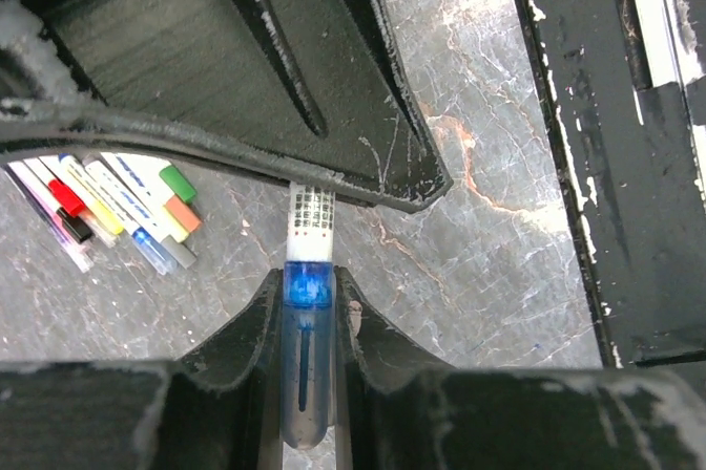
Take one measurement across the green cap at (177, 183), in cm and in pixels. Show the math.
True size ≈ 3.3 cm
Opposite edges: (163, 168), (193, 199)
Apparent size = √((193 - 163)² + (199 - 168)²) = 43 px
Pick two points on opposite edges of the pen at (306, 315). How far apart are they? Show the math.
True size ≈ 1.2 cm
Opposite edges: (283, 315), (332, 316)
Apparent size = √((332 - 283)² + (316 - 315)²) = 49 px
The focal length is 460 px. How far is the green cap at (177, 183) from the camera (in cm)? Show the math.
Depth = focal length × true size / apparent size = 460 × 3.3 / 43 = 35.3 cm
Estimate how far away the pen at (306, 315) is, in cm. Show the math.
Depth = focal length × true size / apparent size = 460 × 1.2 / 49 = 11.3 cm
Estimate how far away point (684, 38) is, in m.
0.232
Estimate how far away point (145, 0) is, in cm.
8.2
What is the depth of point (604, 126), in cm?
25.4
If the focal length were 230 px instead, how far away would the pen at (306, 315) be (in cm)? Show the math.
Depth = focal length × true size / apparent size = 230 × 1.2 / 49 = 5.6 cm
